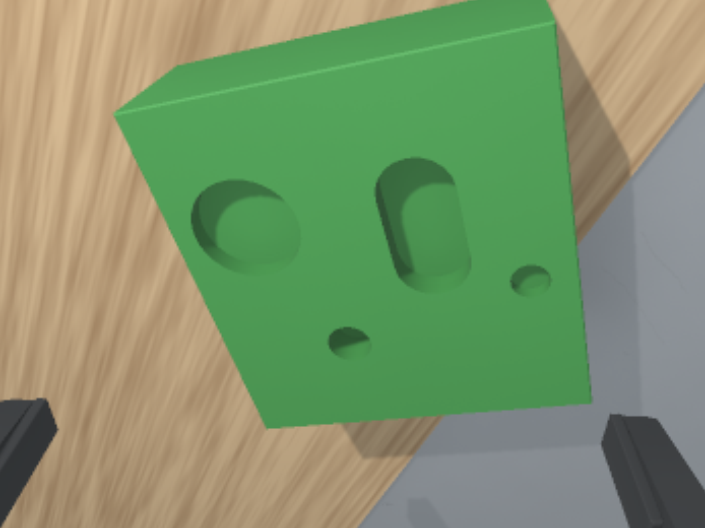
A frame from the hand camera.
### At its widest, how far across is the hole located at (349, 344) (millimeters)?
About 13 millimetres

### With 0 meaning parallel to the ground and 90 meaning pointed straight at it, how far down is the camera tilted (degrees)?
About 54 deg

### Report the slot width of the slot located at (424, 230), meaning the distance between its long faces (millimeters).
About 20 millimetres

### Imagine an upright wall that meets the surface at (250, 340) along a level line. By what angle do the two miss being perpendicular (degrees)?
About 0 deg

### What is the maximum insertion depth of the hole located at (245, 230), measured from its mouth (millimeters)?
About 6 millimetres

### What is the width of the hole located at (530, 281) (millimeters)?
About 10 millimetres

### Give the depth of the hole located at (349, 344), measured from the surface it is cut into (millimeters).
About 11 millimetres

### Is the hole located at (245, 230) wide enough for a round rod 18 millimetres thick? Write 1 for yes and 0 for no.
1

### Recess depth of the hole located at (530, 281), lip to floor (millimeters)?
About 4 millimetres

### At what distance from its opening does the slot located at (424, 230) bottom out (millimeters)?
About 8 millimetres

